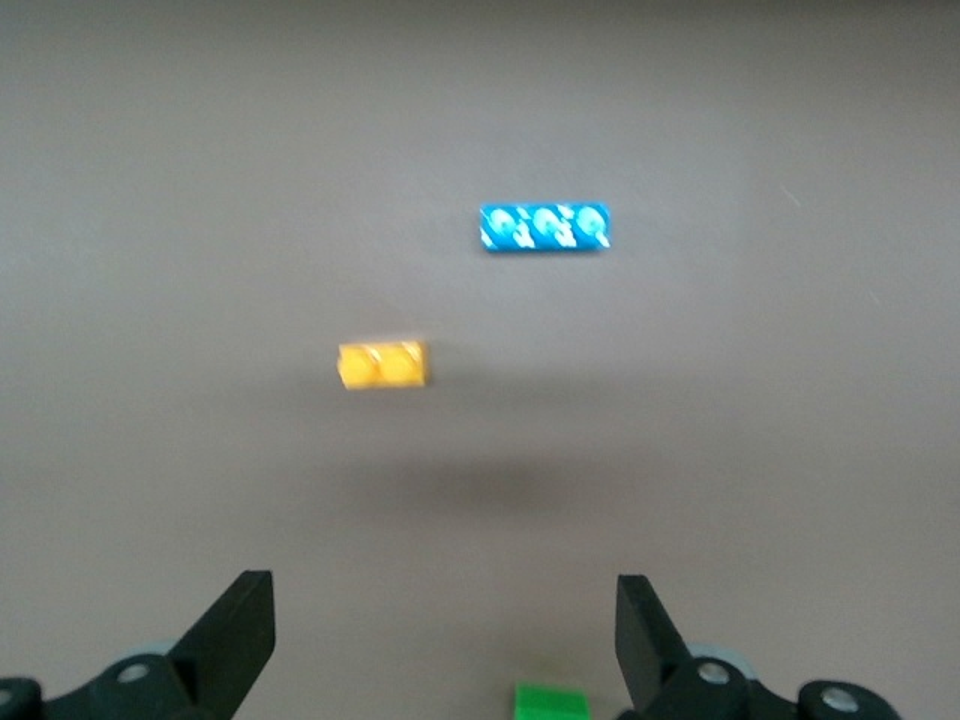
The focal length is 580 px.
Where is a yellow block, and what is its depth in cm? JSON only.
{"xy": [383, 365], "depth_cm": 44.0}
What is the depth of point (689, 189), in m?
0.462
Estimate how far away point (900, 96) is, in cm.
44.8
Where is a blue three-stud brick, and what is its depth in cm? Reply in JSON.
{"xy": [545, 230], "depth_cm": 42.3}
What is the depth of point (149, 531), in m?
0.511
